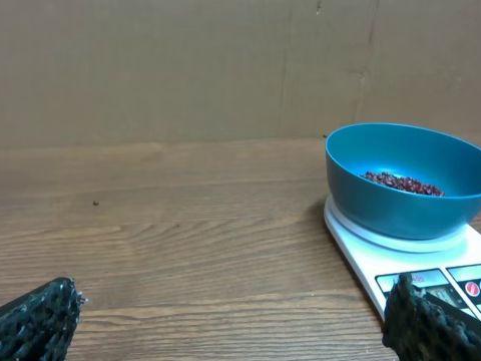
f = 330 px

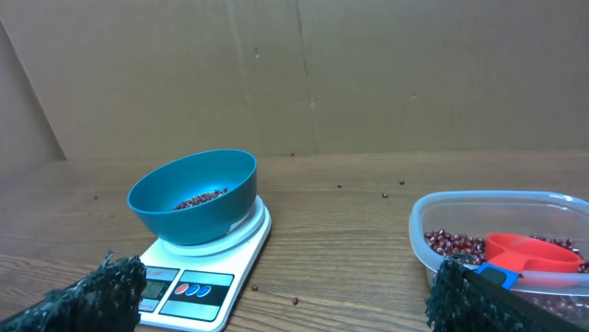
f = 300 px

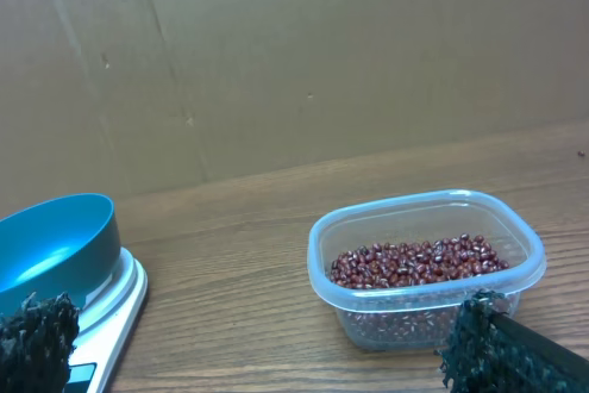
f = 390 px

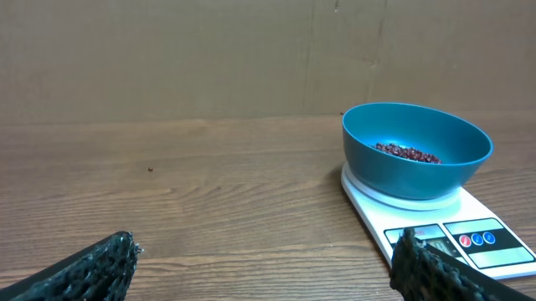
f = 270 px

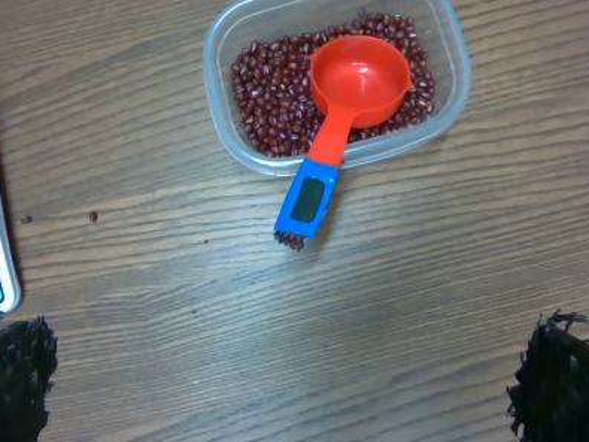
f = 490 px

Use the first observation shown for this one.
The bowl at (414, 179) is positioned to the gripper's right.
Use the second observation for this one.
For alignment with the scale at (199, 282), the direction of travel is left.
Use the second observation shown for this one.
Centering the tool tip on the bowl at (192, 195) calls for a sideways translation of 0.157 m to the left.
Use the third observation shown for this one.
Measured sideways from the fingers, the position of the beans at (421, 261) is 0.125 m to the right.
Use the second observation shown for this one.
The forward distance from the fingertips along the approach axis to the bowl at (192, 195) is 0.329 m.
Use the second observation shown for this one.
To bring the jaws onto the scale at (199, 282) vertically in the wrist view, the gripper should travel 0.187 m down.
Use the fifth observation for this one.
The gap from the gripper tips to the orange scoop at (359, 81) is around 0.263 m.
